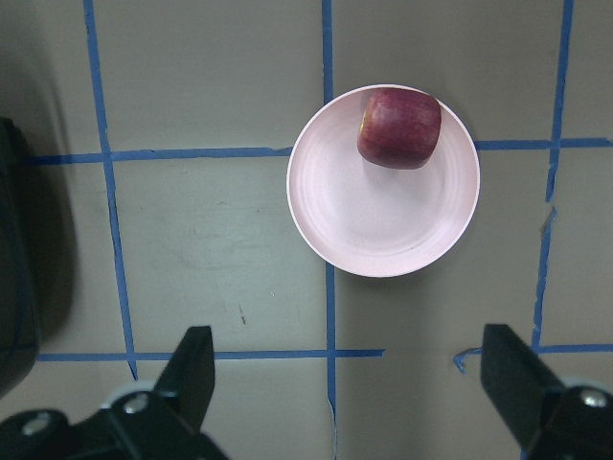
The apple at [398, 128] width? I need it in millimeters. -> 69
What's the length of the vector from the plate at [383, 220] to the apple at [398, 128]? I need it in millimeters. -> 124
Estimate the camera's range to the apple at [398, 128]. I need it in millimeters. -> 394
